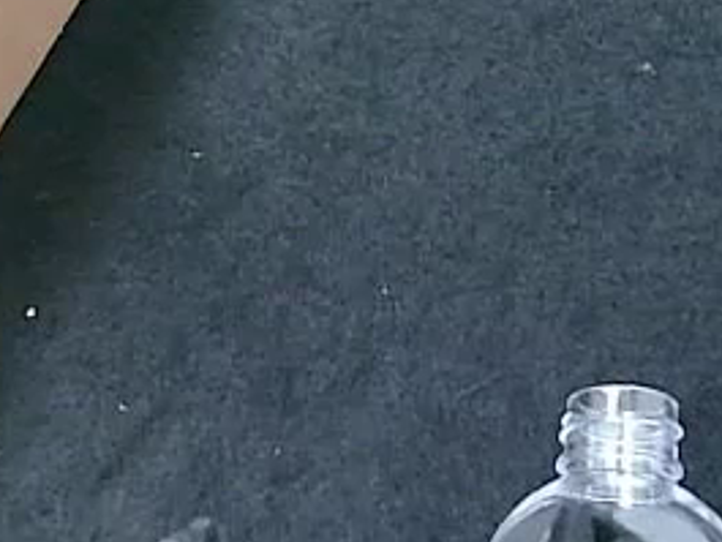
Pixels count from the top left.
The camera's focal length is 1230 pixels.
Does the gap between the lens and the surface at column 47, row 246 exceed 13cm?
yes
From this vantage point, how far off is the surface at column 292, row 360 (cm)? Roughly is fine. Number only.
23
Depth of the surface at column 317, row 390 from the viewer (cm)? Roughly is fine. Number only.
23
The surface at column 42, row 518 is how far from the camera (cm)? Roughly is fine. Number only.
22
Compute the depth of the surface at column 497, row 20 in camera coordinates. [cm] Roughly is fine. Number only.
26
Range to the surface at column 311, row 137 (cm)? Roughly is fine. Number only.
25
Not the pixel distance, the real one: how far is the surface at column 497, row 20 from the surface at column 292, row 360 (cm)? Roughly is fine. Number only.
9
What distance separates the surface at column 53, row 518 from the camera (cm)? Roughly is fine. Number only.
22
